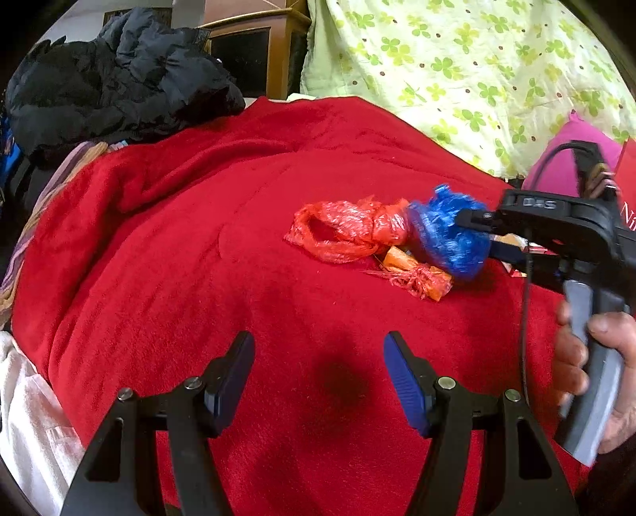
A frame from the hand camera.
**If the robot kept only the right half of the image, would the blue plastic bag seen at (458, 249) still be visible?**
Yes

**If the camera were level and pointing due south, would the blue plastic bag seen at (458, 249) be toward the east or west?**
West

